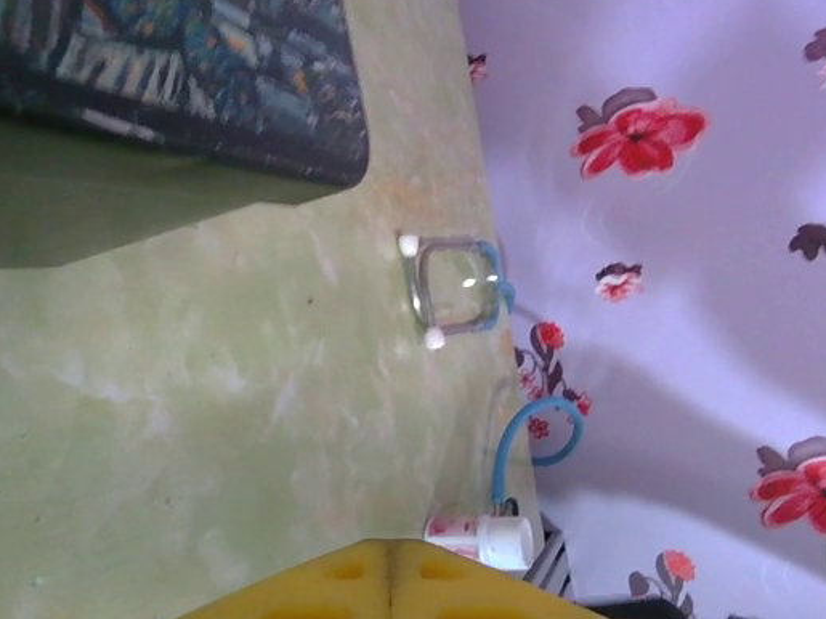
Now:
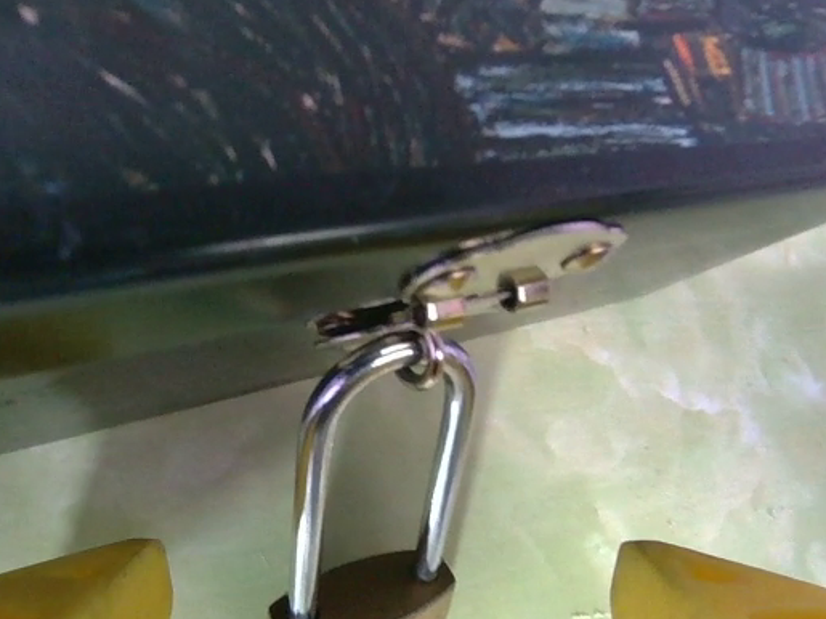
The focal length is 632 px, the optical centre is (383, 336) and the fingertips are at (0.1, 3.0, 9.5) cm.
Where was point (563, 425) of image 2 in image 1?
out of view
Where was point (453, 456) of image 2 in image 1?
out of view
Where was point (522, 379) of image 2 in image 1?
out of view
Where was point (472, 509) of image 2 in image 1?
out of view
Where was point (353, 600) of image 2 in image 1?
out of view
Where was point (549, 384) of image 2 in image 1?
out of view
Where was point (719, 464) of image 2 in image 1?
[118, 454]
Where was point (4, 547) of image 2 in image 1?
out of view
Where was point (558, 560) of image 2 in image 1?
out of view
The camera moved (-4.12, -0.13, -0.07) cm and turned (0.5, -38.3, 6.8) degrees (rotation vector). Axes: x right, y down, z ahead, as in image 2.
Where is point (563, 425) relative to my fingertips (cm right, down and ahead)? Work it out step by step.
Same point in image 1: out of view, so can't triangulate
Estimated depth ≈ 15.2 cm
Right of the camera = (x − centre x) × depth / focal length = (563 − 383) × 15.2 / 632 = 4.3 cm
Down from the camera = (y − centre y) × depth / focal length = (425 − 336) × 15.2 / 632 = 2.1 cm
From the fingertips = (right, down, depth) − fingertips = (4.3, 2.1, 15.2) − (0.1, 3.0, 9.5) = (4.2, -0.9, 5.7) cm
Is that point where the fingertips would close? no
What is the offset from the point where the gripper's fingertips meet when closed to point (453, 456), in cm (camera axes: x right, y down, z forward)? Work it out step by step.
Same point in image 1: out of view, so can't triangulate
Estimated depth ≈ 8.7 cm
Right of the camera = (x − centre x) × depth / focal length = (453 − 383) × 8.7 / 632 = 1.0 cm
Down from the camera = (y − centre y) × depth / focal length = (456 − 336) × 8.7 / 632 = 1.7 cm
From the fingertips = (right, down, depth) − fingertips = (1.0, 1.7, 8.7) − (0.1, 3.0, 9.5) = (0.9, -1.3, -0.8) cm
Is that point where the fingertips would close? maybe
